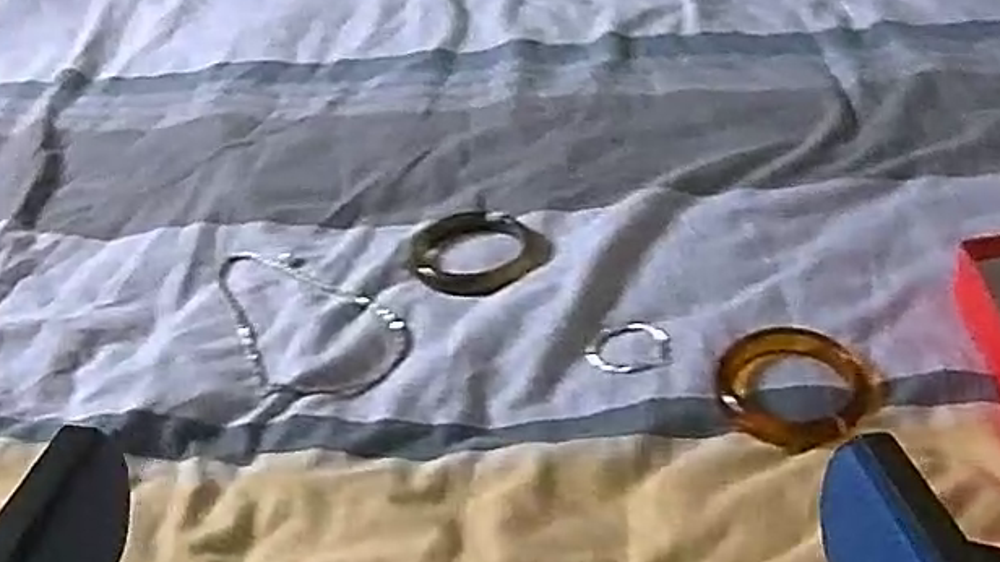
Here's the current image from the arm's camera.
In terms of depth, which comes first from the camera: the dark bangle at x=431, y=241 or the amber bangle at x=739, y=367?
The amber bangle.

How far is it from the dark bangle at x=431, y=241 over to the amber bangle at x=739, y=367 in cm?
21.2 cm.

